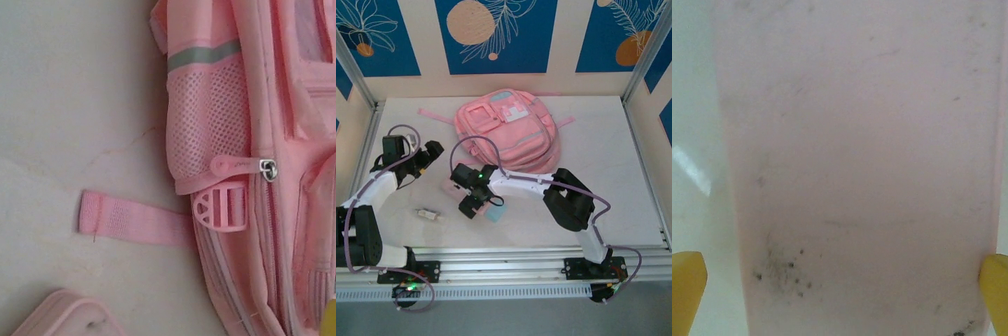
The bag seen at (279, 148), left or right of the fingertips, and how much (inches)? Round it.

4 to the right

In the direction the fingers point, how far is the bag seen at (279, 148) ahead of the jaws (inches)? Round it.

6

